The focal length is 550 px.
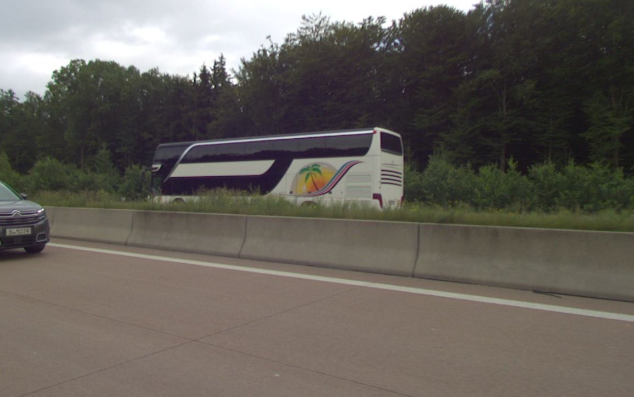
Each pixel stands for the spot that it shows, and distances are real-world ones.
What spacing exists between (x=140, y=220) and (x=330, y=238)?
5.14m

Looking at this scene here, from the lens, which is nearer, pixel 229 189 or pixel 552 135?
pixel 229 189

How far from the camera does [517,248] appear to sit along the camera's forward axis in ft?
26.7

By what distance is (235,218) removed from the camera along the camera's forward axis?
10889 millimetres

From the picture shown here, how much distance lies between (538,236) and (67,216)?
37.4 feet

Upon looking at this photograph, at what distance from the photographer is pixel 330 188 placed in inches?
912

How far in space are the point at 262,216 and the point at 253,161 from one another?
49.9ft

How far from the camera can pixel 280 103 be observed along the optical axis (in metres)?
78.2

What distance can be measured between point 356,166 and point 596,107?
44.2 meters

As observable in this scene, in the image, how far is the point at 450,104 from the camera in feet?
225

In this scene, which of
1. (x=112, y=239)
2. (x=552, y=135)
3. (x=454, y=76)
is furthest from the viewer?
(x=454, y=76)

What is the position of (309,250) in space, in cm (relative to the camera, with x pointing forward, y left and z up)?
(979, 16, -89)

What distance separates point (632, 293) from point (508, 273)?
1407 millimetres

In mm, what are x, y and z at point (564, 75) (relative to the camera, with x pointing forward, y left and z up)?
(60110, -25115, 12379)

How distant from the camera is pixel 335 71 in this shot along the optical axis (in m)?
73.5

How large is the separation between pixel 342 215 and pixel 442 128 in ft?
198

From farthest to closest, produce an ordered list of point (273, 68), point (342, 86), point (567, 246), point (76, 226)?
point (273, 68), point (342, 86), point (76, 226), point (567, 246)

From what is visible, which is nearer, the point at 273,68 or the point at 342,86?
the point at 342,86

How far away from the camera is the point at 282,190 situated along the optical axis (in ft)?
41.2

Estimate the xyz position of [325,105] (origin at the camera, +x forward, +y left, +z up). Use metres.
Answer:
(73.49, -0.99, 12.01)

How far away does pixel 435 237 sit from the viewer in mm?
8701

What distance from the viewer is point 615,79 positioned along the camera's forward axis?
6199cm

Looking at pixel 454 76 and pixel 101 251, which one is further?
pixel 454 76
